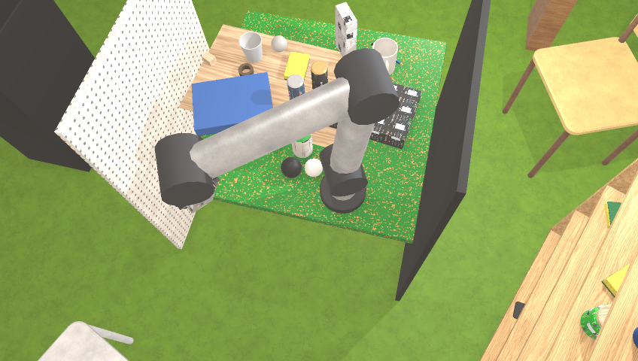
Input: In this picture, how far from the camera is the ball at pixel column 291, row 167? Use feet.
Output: 4.7 ft
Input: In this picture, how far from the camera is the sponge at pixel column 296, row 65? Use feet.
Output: 5.3 ft
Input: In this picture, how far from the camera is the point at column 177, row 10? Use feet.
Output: 5.7 ft
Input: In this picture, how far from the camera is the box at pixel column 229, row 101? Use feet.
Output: 5.1 ft
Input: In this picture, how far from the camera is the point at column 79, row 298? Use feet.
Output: 7.1 ft
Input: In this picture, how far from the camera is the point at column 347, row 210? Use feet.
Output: 4.6 ft
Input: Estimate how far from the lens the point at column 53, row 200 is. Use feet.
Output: 7.8 ft
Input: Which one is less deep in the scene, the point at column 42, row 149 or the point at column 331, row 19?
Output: the point at column 42, row 149
